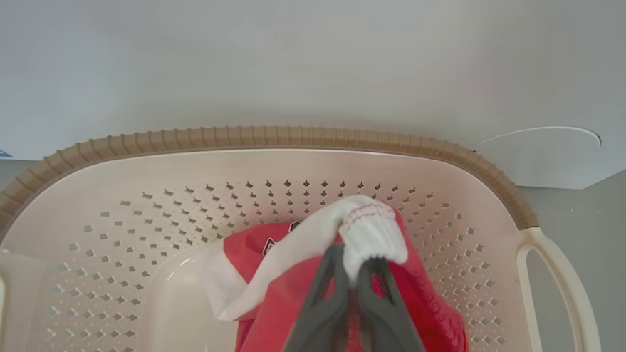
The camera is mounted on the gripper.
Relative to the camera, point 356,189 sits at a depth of 0.227 m.
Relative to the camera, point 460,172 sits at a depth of 0.191 m.
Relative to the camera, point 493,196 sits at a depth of 0.185 m.
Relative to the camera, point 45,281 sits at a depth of 0.206 m.
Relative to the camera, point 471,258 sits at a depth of 0.213 m.
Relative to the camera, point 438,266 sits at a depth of 0.249 m.
